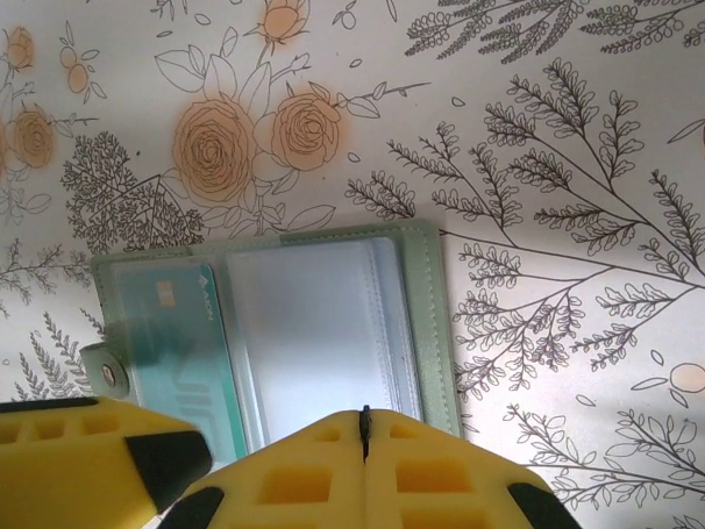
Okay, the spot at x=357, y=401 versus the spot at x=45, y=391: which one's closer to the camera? the spot at x=357, y=401
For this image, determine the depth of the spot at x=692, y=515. about 13.1 cm
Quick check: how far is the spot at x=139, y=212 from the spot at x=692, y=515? about 22.4 cm
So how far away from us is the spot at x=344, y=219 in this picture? about 15.7 cm
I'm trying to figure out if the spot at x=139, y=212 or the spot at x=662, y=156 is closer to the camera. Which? the spot at x=662, y=156
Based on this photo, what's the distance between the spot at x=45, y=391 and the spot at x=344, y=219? about 20.6 cm
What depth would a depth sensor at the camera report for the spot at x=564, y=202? about 12.9 cm
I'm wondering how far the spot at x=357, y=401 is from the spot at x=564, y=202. about 9.8 cm
